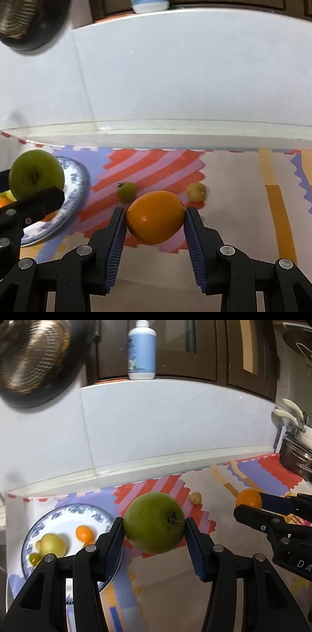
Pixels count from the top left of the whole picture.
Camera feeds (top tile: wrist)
> Is the orange at column 156, row 217's width under 8 cm? Yes or no?
Yes.
> Give me the depth of the orange at column 156, row 217.
10.5 cm.
